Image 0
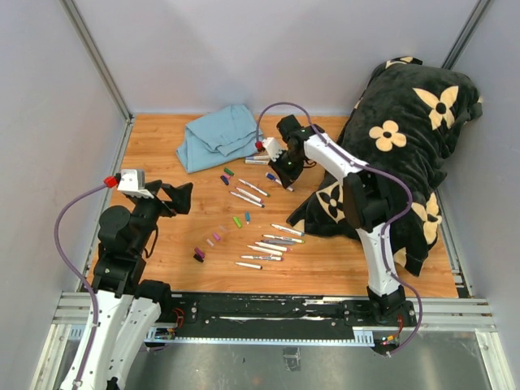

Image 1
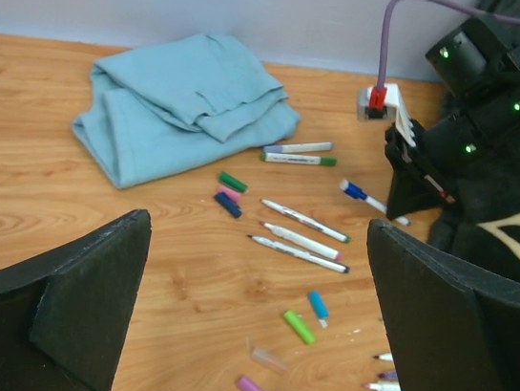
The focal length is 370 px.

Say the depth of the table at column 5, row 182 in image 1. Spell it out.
Forty-two centimetres.
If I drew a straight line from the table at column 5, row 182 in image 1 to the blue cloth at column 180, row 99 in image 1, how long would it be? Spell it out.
Twenty-four centimetres.
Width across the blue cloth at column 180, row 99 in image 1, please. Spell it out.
Thirty centimetres.
